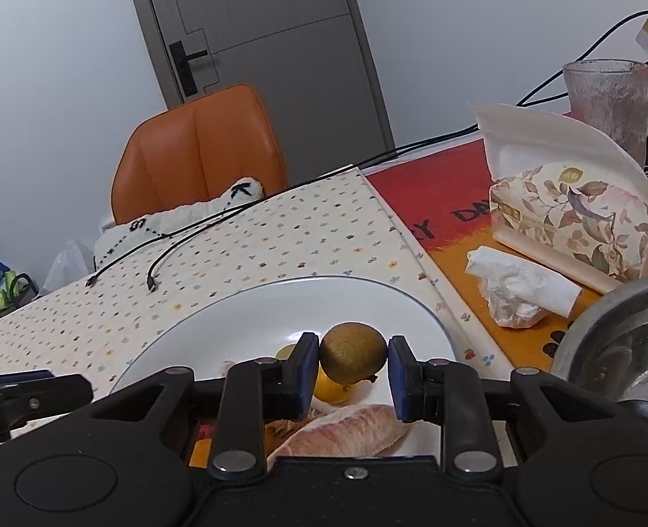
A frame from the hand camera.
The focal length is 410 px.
**Next, the distance between the surface at (328, 136) and the surface at (250, 33). Round it. Answer in a sentence.**
That's roughly 22in.

**i need the depth for the surface at (174, 128)
Round it. Tell me briefly.**
36in.

**Need depth of the surface at (328, 136) from the camera. Round it. Tell me briefly.**
About 69in from the camera.

**What's the distance from my viewpoint to the surface at (464, 48)? Round it. Answer in a sentence.**
The camera is 37in from the surface at (464, 48).

